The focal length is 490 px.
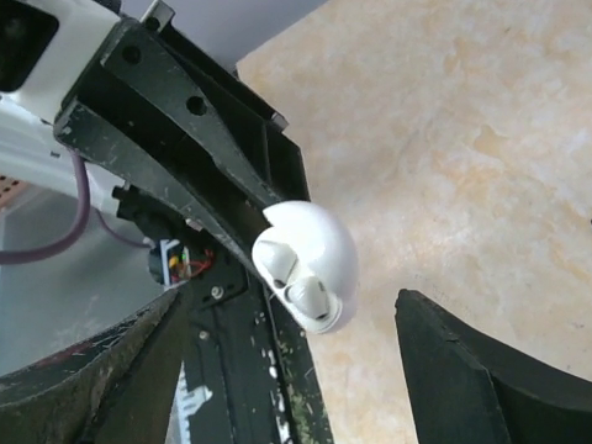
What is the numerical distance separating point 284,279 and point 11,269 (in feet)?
2.523

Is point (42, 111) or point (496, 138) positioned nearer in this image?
point (42, 111)

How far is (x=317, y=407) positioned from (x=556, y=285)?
24.1cm

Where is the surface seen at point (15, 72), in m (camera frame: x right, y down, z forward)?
(-0.116, -0.062, 0.203)

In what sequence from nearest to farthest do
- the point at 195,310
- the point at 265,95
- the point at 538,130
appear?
the point at 538,130, the point at 195,310, the point at 265,95

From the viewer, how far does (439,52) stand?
542mm

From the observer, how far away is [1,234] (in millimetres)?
850

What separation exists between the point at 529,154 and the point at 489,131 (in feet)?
0.158

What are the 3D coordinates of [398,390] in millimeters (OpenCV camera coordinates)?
(91, 149, 422)

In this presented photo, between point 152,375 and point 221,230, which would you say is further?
point 221,230

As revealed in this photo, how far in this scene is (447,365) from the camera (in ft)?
0.327

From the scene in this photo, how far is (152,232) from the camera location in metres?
0.527

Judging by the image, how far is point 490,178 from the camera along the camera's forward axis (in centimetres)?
45.6

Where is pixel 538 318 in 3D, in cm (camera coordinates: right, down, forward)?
(19.9, 7.9, 38.8)

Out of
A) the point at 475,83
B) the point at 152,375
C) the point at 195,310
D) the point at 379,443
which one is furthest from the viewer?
the point at 195,310

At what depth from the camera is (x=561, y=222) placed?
408 millimetres

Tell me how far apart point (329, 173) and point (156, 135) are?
13.51 inches

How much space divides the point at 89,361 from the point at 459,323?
8.0 centimetres

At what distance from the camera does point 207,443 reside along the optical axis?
0.489 meters

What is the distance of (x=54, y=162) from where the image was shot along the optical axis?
0.451 meters

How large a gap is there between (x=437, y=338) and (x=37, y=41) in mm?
195

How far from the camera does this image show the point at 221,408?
0.497 metres

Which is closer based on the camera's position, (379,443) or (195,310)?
(379,443)
